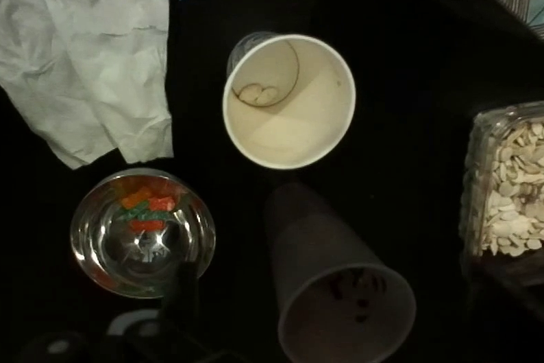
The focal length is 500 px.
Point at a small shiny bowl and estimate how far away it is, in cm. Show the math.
Location: (97, 262)
Edge pixels: (80, 266), (201, 200)
Size in pixels = sqrt((201 - 80)^2 + (266 - 200)^2) = 138 px
True size ≈ 11.8 cm
Distance = focal length * true size / size in pixels = 500 * 11.8 / 138 = 42.8 cm
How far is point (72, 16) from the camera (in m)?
0.38
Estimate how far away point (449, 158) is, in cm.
49.1
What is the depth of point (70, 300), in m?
0.52
